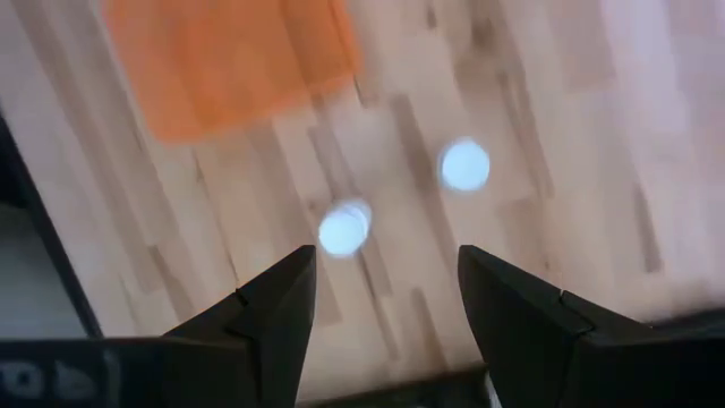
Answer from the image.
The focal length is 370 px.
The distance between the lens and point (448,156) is 27.5 centimeters.
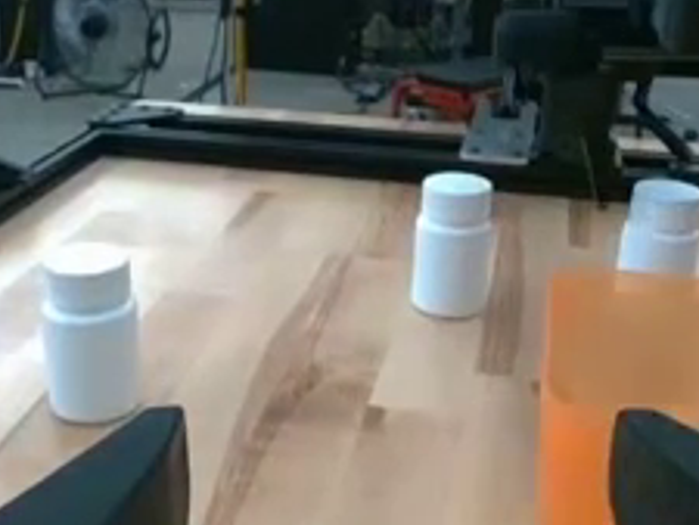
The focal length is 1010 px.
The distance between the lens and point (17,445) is 39.5 centimeters.
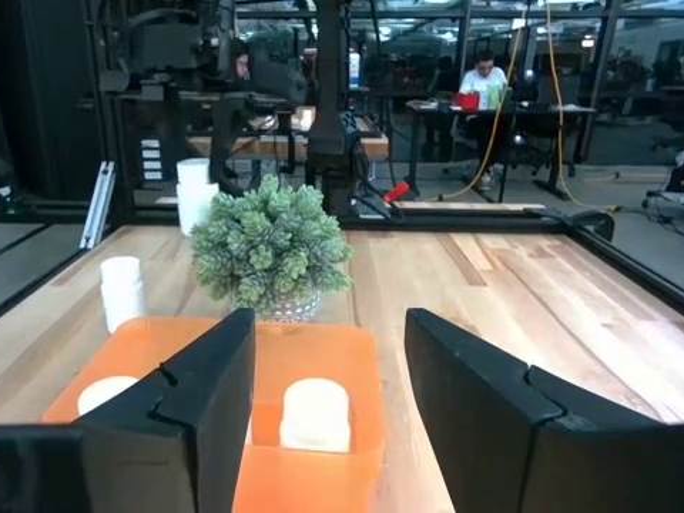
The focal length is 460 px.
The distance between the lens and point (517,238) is 75.0 centimeters.
